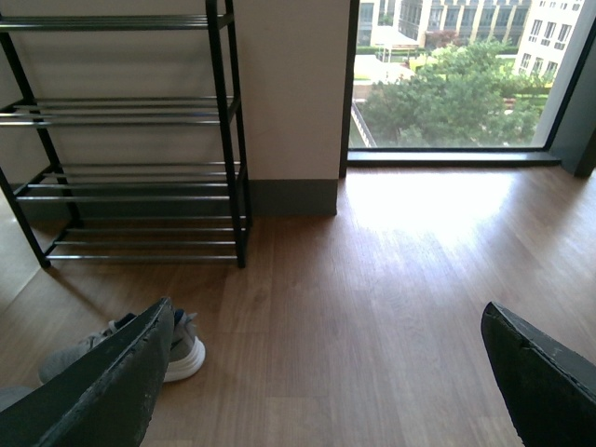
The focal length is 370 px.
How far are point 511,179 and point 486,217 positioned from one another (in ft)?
1.116

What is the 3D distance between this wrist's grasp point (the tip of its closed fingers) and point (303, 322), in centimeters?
67.5

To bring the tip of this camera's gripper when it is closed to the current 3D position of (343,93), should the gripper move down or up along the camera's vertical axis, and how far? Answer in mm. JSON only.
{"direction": "up", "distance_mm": 358}

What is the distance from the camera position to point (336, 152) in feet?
3.316

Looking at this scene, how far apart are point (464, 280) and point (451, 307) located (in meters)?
0.105

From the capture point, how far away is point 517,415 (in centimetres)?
8.4

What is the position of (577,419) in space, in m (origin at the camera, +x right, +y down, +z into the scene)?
(0.052, 0.036, 0.069)

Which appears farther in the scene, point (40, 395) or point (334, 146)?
point (334, 146)

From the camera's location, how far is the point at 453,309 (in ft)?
2.580

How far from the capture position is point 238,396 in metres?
0.625

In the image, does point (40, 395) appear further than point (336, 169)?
No

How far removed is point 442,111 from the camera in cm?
140.9

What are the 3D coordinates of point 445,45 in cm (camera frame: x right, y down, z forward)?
(51.7, -64.3, 129.2)

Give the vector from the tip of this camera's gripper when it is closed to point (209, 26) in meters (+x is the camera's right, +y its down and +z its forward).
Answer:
(-0.148, -0.340, 0.479)

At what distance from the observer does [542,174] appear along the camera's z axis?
4.512 ft

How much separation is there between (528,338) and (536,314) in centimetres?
84.4

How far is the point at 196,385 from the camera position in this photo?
0.641 m

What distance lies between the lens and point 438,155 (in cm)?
143.5

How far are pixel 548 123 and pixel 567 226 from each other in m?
0.578

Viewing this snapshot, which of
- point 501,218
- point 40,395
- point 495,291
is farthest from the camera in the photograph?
point 501,218

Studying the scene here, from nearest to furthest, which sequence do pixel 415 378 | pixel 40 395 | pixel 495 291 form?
pixel 40 395 < pixel 415 378 < pixel 495 291

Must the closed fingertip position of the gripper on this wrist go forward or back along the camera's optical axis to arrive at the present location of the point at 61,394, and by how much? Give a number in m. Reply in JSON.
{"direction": "back", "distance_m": 0.036}

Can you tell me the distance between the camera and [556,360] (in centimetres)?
7.4

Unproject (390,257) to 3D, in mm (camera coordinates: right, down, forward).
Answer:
(233, 74, 935)

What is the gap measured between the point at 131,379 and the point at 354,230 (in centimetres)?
98.2

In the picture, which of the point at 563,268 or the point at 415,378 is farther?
the point at 563,268

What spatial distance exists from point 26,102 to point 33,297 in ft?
1.427
